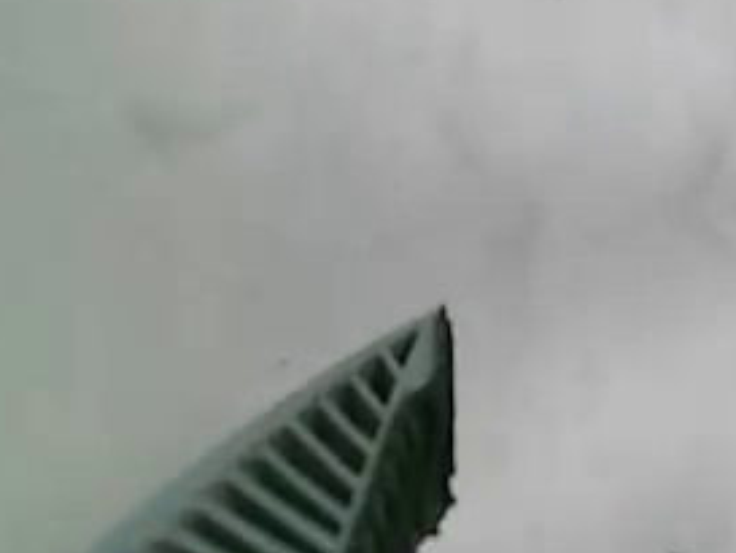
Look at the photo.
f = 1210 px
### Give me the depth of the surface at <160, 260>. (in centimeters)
17.3 cm

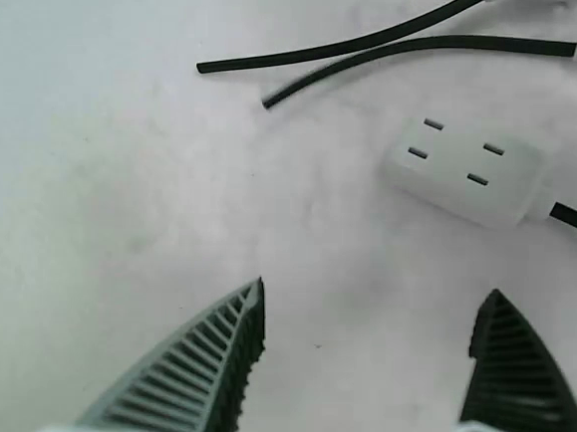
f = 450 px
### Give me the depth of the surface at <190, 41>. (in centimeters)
21.6 cm

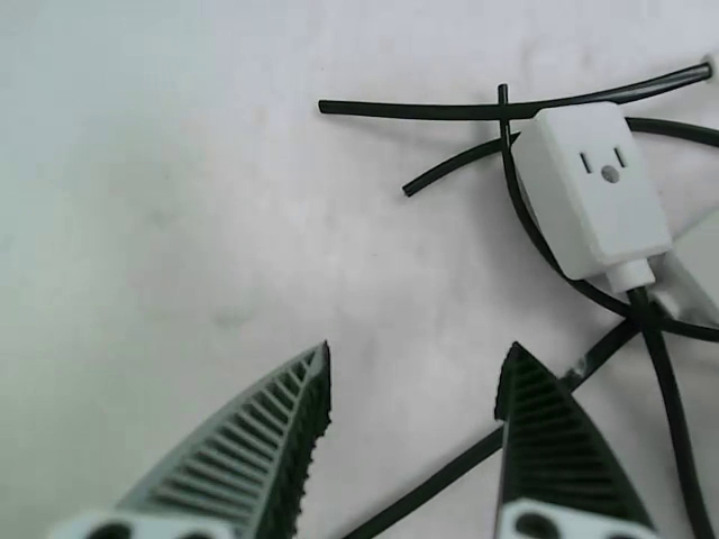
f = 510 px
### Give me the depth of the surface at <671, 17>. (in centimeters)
17.2 cm

